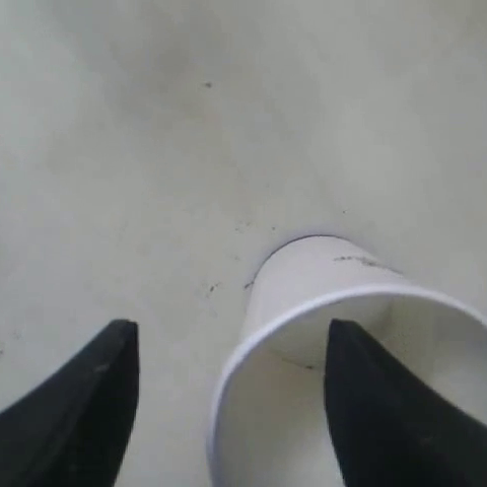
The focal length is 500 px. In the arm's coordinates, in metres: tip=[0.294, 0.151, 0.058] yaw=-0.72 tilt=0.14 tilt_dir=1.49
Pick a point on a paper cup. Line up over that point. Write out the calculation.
Paper cup: pixel (299, 279)
Going straight down, the gripper lands at: (234, 355)
Error right in the image ≈ 0.015 m
Error up in the image ≈ 0.015 m
Image right, in the arm's axes = (cos(yaw), sin(yaw)) = (cos(-0.72), sin(-0.72)) = (0.752, -0.659)
Image up, in the arm's axes = (-sin(yaw), cos(yaw)) = (0.659, 0.752)
Move = error right × image right + error up × image up = 0.015 × (0.752, -0.659) + 0.015 × (0.659, 0.752) = (0.021, 0.001) m
Goal = tip + move = (0.294, 0.151) + (0.021, 0.001) = (0.315, 0.152) m
Distance to move = √(0.021² + 0.001²) = 0.021 m
Already lined up (within 0.02 m)? 0.021 ≥ 0.02, so no
